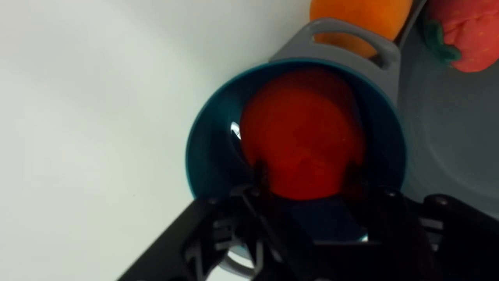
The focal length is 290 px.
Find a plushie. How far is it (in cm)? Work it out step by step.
Location: (302, 134)
Edges: (285, 73), (317, 198)
Size in the image = √((317 - 285)² + (198 - 73)²) = 129 px
True size ≈ 7.4 cm
Distance = focal length × true size / size in the image = 290 × 7.4 / 129 = 16.6 cm
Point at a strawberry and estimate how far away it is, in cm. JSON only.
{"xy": [461, 20], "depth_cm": 15.0}
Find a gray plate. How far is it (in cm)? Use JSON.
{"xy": [449, 98], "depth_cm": 20.3}
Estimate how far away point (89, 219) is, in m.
0.266
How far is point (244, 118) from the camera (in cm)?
16.8
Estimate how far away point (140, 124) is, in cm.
23.2
